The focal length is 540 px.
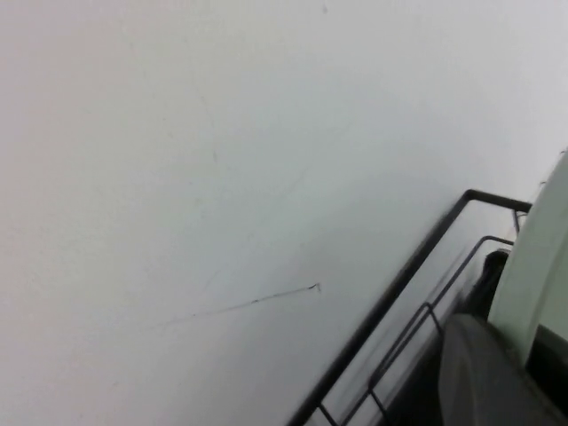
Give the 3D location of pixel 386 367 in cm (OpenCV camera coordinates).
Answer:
(8.5, 12.7, 46.0)

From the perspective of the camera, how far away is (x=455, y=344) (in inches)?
4.38

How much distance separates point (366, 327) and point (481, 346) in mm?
338

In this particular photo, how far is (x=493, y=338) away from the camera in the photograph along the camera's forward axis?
0.330 ft

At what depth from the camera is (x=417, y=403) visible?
473 mm

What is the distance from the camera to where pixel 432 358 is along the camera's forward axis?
1.630ft

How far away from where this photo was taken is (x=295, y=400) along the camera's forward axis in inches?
15.34

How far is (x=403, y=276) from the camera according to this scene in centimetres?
45.1

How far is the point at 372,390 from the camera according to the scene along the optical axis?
0.45 m

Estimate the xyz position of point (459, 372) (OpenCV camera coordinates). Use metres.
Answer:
(0.034, 0.031, 0.108)

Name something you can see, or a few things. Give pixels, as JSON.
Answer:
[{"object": "plate", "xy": [541, 266]}]

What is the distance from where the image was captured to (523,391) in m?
0.08
